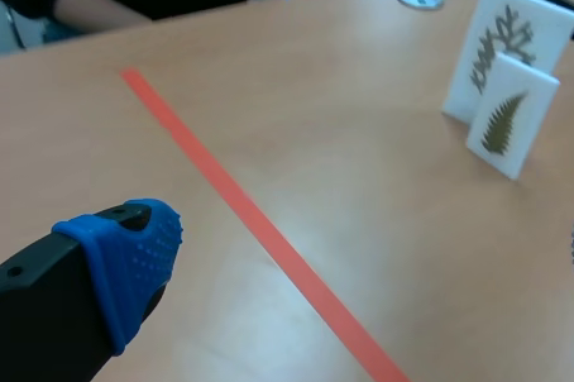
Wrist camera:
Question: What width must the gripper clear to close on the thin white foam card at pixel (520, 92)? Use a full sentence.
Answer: The thin white foam card at pixel (520, 92) is approximately 62mm in width.

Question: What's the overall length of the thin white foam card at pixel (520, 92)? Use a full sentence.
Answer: A ruler laid along the thin white foam card at pixel (520, 92) would read about 101mm.

